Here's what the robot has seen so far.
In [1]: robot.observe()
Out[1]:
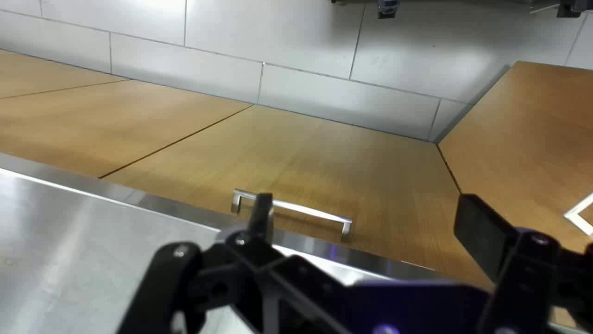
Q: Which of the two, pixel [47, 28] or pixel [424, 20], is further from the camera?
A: Pixel [47, 28].
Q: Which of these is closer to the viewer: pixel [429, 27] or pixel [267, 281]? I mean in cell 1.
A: Pixel [267, 281] is nearer.
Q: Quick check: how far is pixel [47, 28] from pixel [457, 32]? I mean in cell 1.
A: Close to 122.2 cm.
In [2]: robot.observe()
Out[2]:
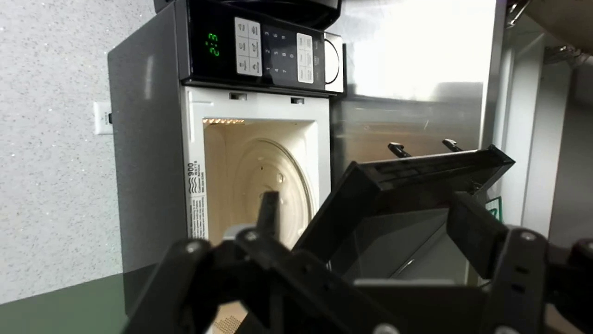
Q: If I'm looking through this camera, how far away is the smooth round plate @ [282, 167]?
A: The camera is 60.1 cm from the smooth round plate @ [282, 167].
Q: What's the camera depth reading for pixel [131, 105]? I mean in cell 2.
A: Around 51.5 cm.
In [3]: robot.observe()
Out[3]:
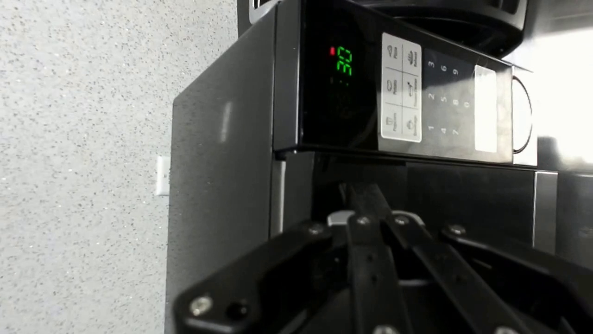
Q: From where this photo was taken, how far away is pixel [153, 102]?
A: Looks like 62.6 cm.
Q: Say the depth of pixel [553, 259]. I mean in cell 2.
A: Somewhere near 11.2 cm.
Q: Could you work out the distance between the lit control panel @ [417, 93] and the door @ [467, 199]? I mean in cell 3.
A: Somewhere around 8.6 cm.
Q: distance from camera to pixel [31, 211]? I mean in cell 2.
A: Around 71.6 cm.
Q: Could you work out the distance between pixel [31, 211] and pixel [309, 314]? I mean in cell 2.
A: ~85.0 cm
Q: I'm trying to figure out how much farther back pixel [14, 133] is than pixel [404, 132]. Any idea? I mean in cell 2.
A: About 19.3 cm.
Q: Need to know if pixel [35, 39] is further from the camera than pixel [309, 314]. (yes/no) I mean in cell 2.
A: Yes
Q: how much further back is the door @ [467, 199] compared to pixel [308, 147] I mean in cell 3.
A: Something like 5.8 cm.
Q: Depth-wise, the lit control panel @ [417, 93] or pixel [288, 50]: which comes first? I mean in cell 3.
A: I'd say pixel [288, 50].
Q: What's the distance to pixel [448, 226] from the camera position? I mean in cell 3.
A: 12.4 cm.
